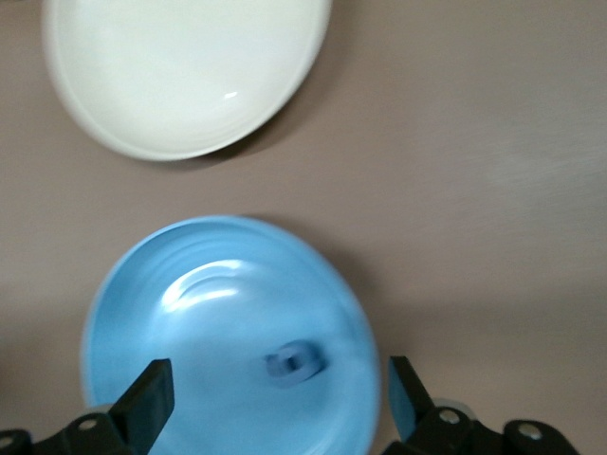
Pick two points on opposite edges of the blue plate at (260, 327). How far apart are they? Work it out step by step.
Real size ≈ 19.7 cm
Edges: (85, 335), (371, 335)
Apparent size = 371 - 85 = 286 px
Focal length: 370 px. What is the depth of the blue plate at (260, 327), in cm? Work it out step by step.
Depth = focal length × real size / apparent size = 370 × 19.7 / 286 = 25.5 cm
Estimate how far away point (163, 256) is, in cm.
24.9
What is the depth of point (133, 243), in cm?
28.1
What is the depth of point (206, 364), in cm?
25.9
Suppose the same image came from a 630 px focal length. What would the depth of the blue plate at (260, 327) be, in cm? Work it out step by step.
Depth = focal length × real size / apparent size = 630 × 19.7 / 286 = 43.4 cm
